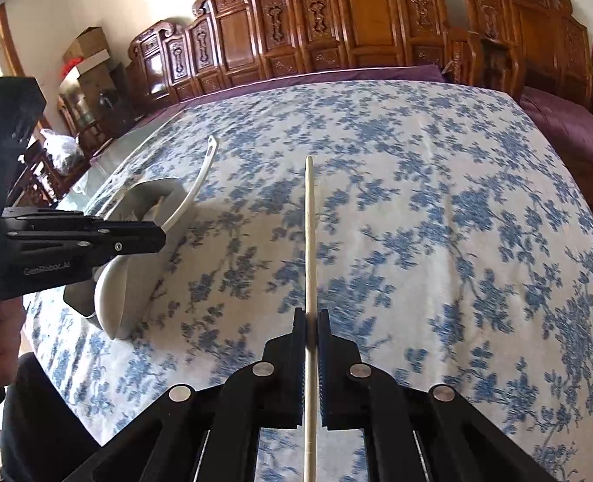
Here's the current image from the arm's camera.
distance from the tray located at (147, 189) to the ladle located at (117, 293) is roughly 9.9 in
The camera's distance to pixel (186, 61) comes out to 50.4 in.
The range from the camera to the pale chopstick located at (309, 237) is 6.2 in.
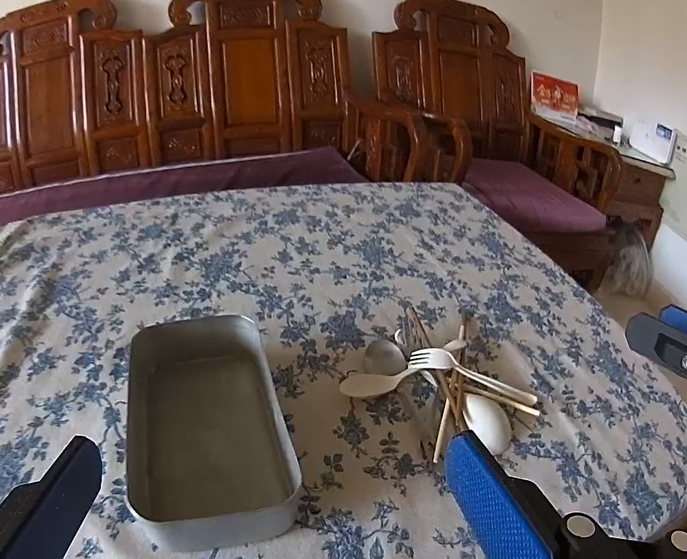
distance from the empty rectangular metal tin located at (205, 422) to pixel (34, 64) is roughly 57.0 in
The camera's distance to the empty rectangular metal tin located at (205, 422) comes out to 13.7 in.
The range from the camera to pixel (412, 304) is 21.2 in.
